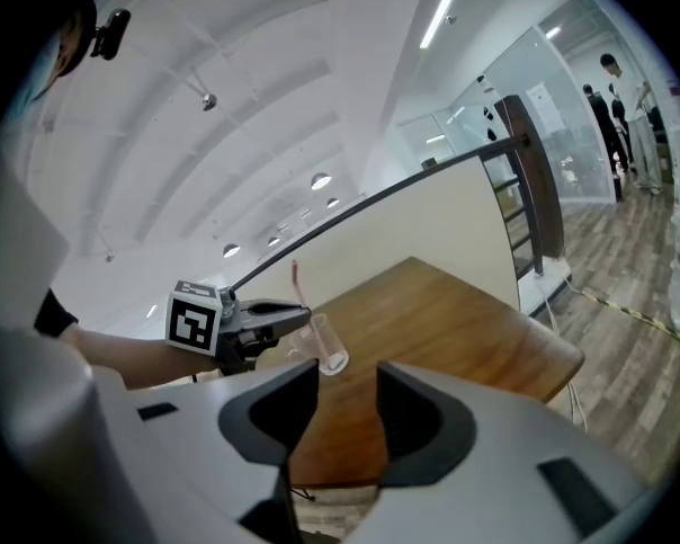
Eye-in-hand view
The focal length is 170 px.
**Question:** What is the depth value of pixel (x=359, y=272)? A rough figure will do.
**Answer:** Around 69 centimetres.

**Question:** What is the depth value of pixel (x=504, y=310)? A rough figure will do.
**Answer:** Around 19 centimetres.

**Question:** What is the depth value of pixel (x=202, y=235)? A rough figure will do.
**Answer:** Around 412 centimetres.

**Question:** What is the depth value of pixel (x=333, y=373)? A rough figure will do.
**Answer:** Around 29 centimetres.

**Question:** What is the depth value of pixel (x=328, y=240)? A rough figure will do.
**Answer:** Around 66 centimetres.

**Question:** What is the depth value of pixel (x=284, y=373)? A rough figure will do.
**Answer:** Around 9 centimetres.

